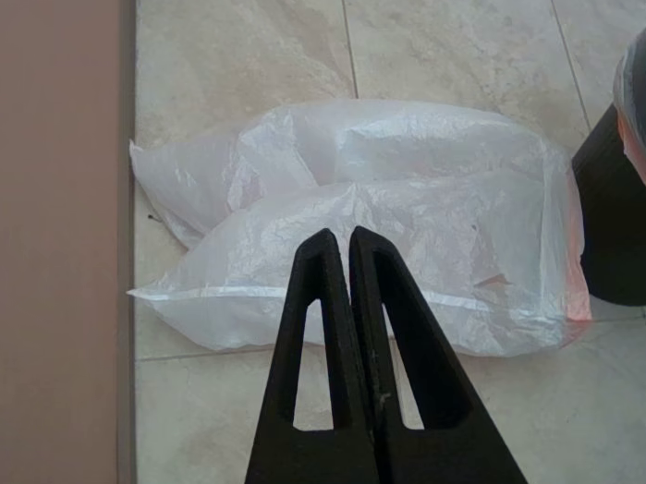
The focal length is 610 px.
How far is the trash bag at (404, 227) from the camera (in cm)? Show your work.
Real size: about 45.7 cm
Edges: (165, 222), (581, 231)
Size in pixels = sqrt((581 - 165)^2 + (231 - 222)^2) = 416 px
Distance = focal length * real size / size in pixels = 610 * 45.7 / 416 = 67.0 cm
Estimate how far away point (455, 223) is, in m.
0.622
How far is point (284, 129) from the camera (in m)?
0.707
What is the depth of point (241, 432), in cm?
66.9
